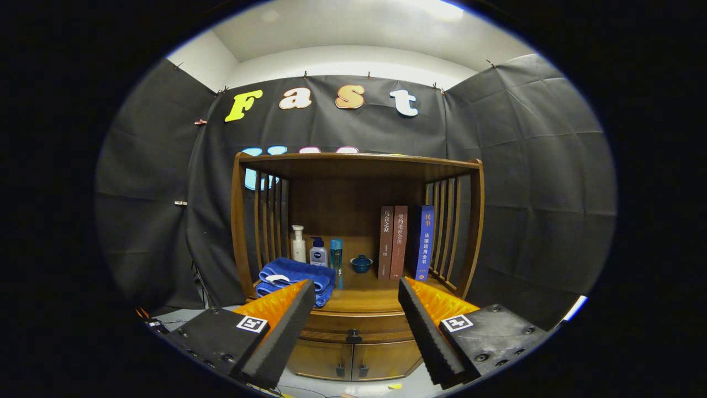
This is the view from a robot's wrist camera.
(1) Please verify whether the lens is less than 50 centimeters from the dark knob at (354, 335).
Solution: Yes.
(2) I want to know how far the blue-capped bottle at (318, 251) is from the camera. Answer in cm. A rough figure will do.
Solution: 58 centimeters.
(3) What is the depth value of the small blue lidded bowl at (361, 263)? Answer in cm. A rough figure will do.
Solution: 57 centimeters.
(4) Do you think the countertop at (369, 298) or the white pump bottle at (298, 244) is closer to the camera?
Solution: The countertop.
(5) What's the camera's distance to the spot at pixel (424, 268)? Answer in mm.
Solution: 495 millimeters.
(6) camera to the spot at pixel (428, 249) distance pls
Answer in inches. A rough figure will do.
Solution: 19 inches.
